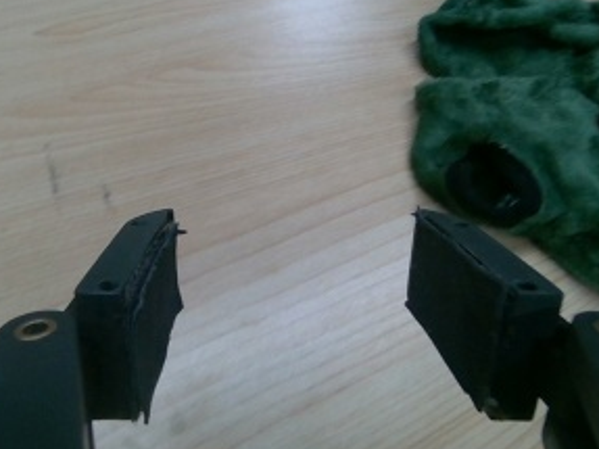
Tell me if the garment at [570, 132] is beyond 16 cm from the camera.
Yes

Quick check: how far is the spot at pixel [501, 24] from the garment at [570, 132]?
7 cm

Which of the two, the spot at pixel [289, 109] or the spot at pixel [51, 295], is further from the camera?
The spot at pixel [289, 109]

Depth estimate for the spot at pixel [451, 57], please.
26 cm

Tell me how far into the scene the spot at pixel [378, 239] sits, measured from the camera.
21 cm

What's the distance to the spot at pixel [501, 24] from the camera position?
26 cm

